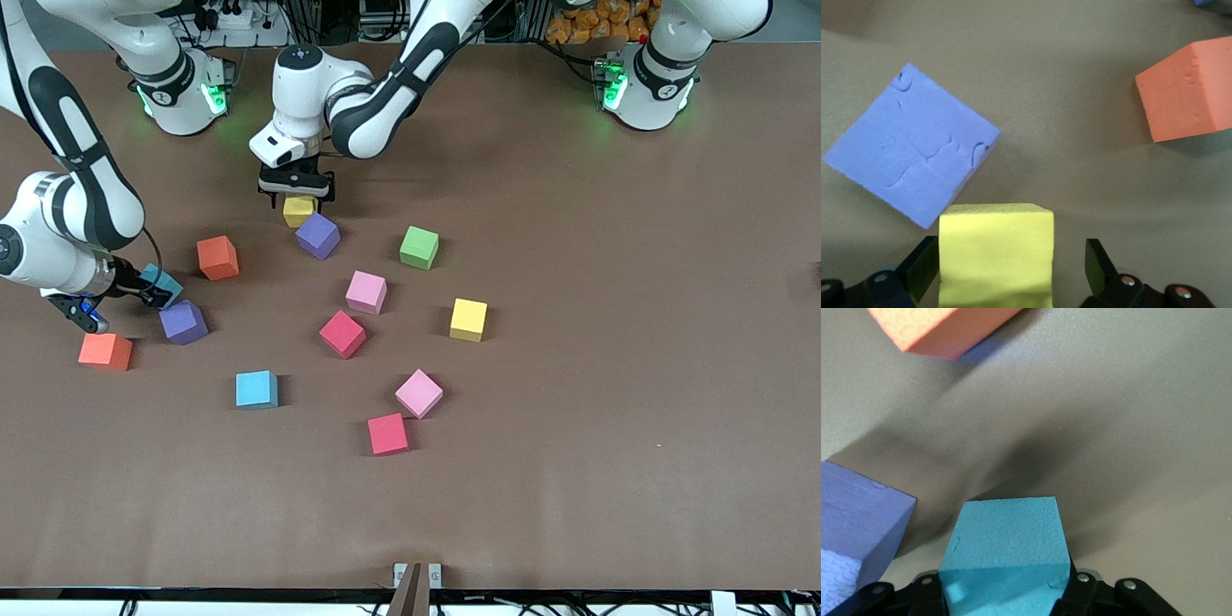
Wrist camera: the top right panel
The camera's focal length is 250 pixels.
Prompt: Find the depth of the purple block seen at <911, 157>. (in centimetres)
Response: Its depth is about 11.9 cm.

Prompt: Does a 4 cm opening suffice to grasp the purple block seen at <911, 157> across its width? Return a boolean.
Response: false

